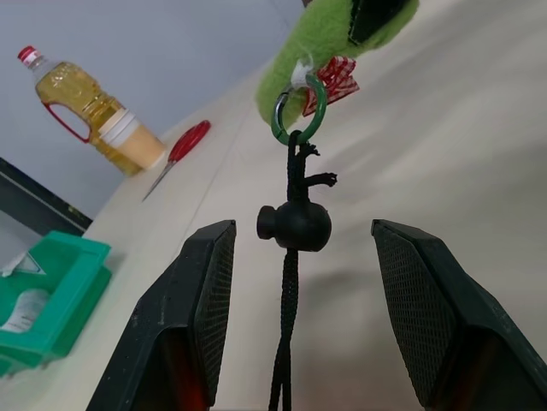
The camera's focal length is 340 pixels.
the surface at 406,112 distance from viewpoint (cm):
22.3
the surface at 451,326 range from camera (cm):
6.2
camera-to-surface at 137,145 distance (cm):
59.8
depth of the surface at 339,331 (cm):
14.3
